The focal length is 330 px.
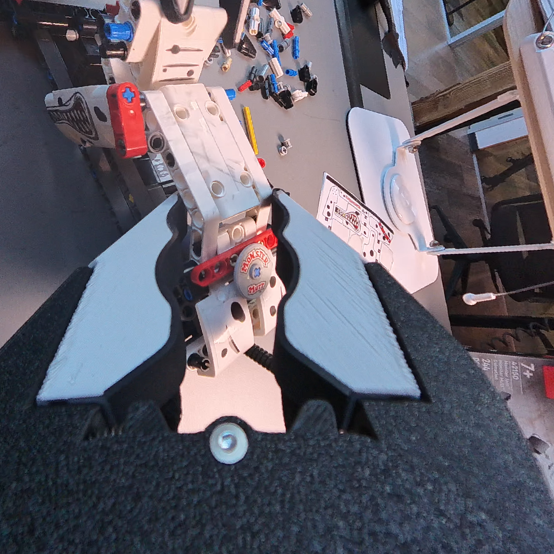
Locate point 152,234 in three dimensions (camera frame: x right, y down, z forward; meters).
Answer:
(-0.040, -0.014, 0.100)

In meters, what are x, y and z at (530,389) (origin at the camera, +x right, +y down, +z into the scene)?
(0.239, 0.100, 0.379)

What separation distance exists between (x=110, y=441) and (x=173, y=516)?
0.01 m

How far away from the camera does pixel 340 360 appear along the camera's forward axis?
0.244 feet

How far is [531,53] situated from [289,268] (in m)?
0.33

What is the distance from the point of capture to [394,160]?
1.429ft

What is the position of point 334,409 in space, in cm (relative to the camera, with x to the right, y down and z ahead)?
(1.0, 2.4, 7.1)

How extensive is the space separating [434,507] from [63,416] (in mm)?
59

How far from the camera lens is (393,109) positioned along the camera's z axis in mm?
463

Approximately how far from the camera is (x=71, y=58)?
5.94 inches

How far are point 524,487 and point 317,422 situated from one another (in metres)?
0.03

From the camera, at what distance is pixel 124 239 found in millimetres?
97

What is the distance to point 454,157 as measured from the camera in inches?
118.50

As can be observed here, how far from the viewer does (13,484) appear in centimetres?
5.0

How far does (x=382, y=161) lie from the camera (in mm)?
412

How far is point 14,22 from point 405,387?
0.21 meters

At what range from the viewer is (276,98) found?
0.28 meters
